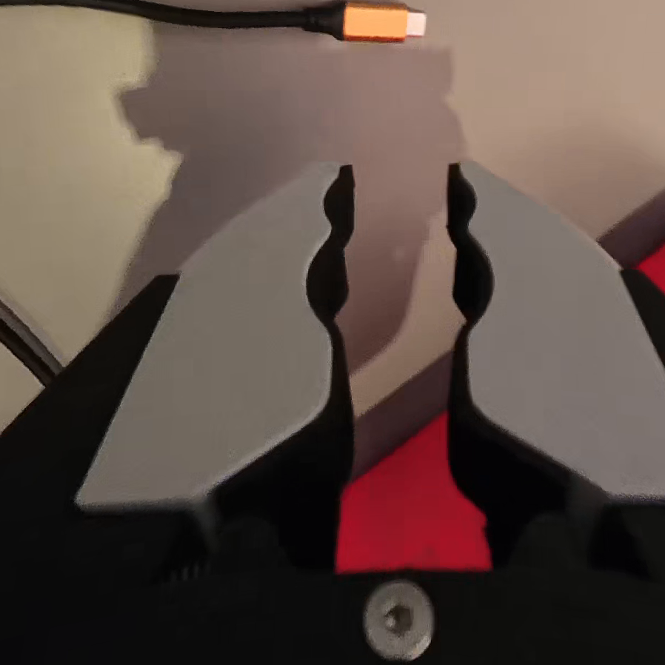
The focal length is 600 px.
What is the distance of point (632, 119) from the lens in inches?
8.04

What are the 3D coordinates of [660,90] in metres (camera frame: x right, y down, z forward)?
(0.126, -0.093, 0.200)

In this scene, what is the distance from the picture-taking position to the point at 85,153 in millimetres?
179

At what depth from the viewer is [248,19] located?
0.157 metres

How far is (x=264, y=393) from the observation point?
8.0 cm

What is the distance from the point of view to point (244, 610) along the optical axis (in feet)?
0.192

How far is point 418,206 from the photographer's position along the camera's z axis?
0.207m

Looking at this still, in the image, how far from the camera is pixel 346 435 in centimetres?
8.1

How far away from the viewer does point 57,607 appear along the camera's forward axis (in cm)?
6.5

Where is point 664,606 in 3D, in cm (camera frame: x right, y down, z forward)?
(2.9, 2.2, 5.4)

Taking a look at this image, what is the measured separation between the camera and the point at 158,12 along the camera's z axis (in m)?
0.153

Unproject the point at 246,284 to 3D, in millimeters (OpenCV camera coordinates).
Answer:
(-13, -9, 96)
